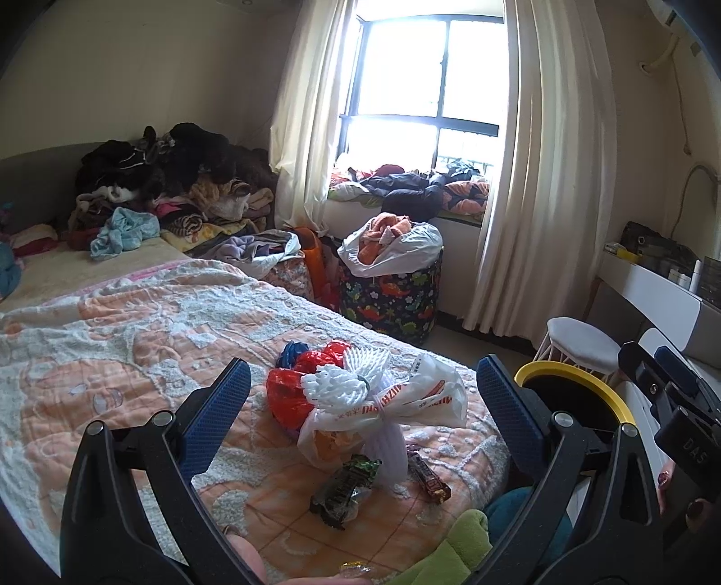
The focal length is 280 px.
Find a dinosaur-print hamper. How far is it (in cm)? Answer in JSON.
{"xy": [396, 305], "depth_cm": 127.0}
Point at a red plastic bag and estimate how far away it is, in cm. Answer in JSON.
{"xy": [289, 405], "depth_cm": 25.1}
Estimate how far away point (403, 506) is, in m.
0.198
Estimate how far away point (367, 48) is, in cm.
200.6
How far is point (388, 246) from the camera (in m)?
1.228
